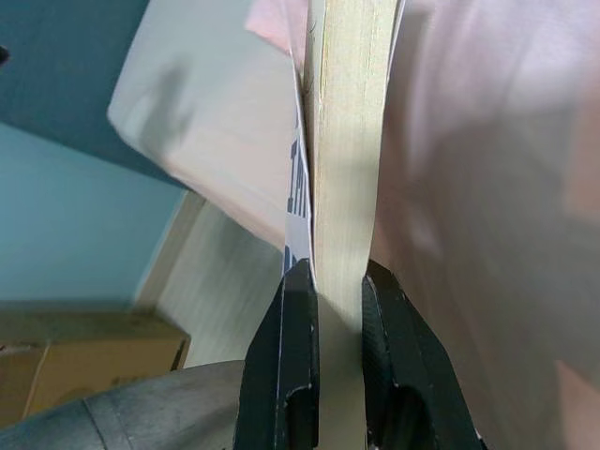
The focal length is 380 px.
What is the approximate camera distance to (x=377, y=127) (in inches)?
3.41

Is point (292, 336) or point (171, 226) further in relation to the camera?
point (171, 226)

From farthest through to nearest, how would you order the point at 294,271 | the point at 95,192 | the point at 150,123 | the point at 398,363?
the point at 95,192
the point at 150,123
the point at 294,271
the point at 398,363

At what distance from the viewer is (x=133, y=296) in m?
0.969

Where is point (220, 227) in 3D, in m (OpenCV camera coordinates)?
(-0.215, 0.019, 1.021)

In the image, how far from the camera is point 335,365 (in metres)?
0.085

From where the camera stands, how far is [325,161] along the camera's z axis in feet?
0.282

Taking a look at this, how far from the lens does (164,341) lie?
2.973ft

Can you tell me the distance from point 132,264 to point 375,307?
0.959 metres

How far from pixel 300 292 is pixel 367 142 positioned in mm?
37

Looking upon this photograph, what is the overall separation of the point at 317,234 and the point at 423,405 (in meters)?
0.039

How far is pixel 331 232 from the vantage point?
86mm

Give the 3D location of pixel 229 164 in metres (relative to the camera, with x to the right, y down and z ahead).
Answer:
(-0.069, -0.054, 0.365)

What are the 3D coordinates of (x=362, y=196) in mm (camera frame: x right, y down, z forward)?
(14, -5, 86)

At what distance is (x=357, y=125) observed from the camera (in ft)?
0.283

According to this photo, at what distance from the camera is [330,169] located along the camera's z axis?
8.6 cm

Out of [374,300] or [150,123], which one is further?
[150,123]

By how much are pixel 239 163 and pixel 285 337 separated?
0.296m

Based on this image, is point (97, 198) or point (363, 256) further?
point (97, 198)

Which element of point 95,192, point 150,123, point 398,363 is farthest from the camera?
point 95,192

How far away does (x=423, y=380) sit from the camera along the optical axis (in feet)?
0.217

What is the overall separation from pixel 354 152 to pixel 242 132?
293 millimetres
